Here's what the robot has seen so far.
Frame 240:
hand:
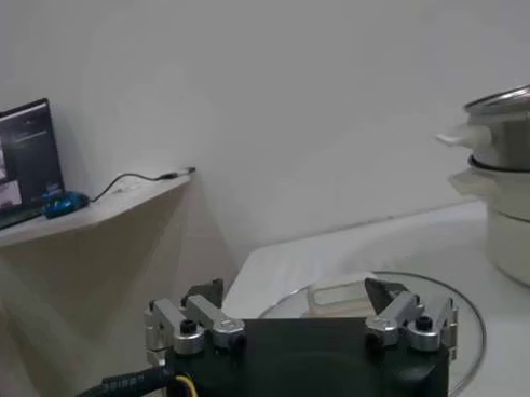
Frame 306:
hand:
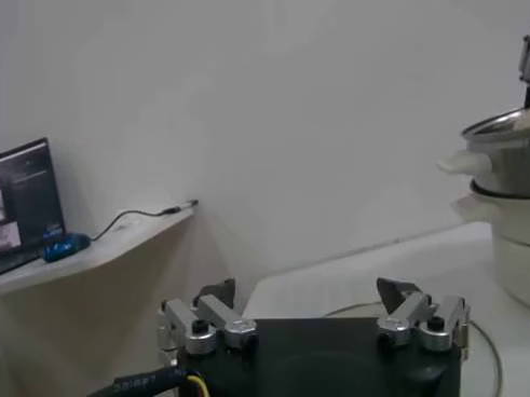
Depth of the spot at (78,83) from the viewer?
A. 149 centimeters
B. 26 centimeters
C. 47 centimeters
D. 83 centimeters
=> D.
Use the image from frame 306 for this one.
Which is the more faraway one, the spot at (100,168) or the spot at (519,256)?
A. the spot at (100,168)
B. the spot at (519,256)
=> A.
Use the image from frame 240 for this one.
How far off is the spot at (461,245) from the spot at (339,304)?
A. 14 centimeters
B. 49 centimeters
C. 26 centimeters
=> C.
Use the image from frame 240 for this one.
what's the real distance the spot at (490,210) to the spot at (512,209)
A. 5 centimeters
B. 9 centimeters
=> A.
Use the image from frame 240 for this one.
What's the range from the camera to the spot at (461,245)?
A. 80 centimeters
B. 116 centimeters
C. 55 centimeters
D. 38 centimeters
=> C.
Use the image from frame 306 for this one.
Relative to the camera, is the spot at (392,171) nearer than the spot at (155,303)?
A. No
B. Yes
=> B.
